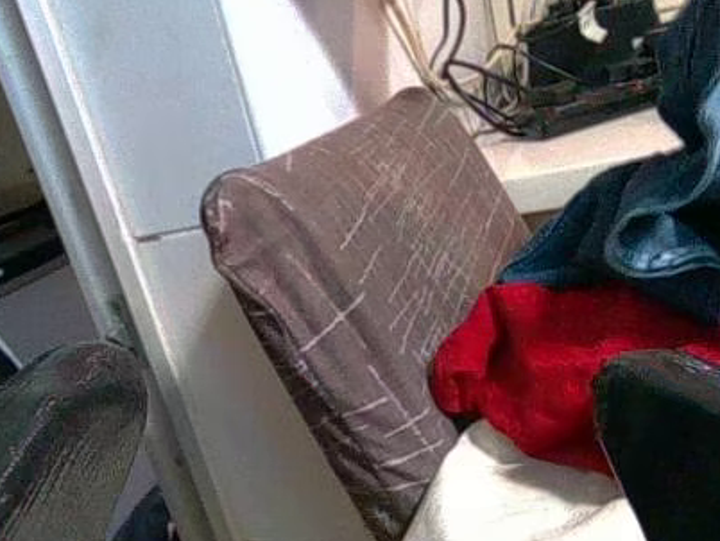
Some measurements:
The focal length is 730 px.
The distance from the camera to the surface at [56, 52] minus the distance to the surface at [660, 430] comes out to 39.0cm.
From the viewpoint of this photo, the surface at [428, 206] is 49.8cm away.
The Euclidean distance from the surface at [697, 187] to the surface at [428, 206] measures 23.2cm.
